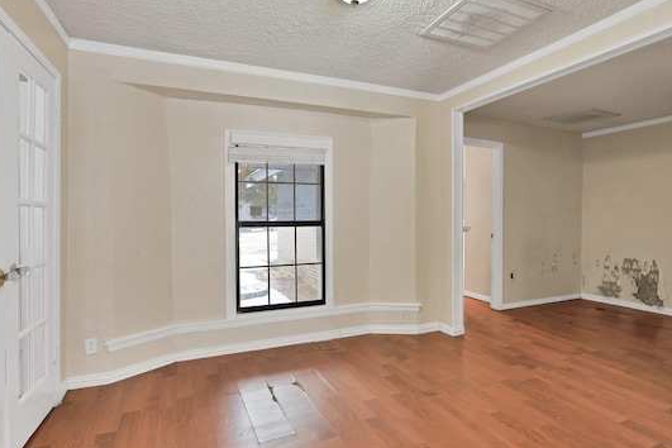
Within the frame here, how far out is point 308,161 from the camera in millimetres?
3660

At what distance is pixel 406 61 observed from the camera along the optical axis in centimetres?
310

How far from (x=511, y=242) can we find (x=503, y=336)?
160 centimetres

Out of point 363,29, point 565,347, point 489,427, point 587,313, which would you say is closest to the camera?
point 489,427

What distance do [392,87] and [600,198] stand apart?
383 centimetres

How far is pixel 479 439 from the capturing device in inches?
81.3

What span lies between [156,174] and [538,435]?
329 centimetres

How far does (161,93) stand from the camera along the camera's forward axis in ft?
10.2

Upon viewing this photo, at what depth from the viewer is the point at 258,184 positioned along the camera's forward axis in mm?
3603

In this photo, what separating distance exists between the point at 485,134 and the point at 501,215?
1103 millimetres

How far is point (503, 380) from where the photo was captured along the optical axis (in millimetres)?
2813

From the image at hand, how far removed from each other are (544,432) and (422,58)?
9.16 feet

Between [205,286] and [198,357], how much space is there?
2.04 ft

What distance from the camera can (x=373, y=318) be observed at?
156 inches

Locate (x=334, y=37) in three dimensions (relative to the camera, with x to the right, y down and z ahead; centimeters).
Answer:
(-1, -136, 270)

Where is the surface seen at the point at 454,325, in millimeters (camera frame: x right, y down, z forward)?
(1265, 1079, 3878)

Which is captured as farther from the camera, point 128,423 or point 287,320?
point 287,320

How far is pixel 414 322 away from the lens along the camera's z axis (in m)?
3.93

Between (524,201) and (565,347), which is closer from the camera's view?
(565,347)

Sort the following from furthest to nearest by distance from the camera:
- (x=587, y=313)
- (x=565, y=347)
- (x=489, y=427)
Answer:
1. (x=587, y=313)
2. (x=565, y=347)
3. (x=489, y=427)

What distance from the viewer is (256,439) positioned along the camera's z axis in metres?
2.12

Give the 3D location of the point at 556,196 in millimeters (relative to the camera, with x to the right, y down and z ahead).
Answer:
(3239, -401, 5321)

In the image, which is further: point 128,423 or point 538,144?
point 538,144
